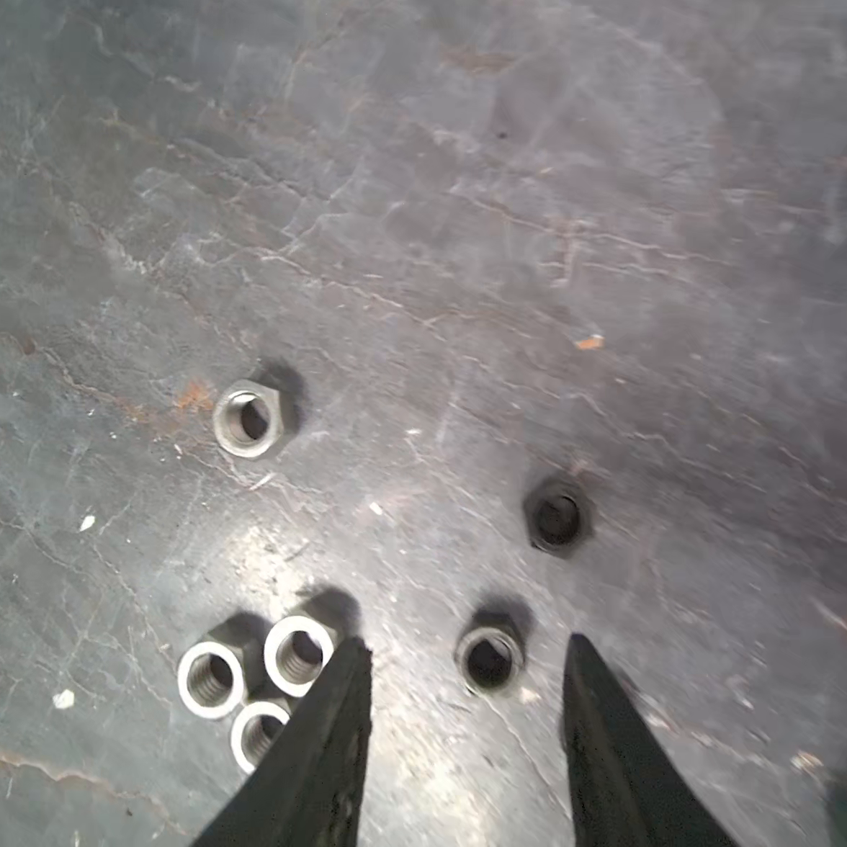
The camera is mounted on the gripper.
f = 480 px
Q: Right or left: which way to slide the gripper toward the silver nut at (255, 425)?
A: left
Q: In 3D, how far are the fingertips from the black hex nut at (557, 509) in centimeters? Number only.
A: 7.1
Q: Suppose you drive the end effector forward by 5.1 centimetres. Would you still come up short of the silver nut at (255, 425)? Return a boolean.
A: true
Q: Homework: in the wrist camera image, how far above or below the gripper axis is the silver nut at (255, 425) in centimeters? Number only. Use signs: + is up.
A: 0.4
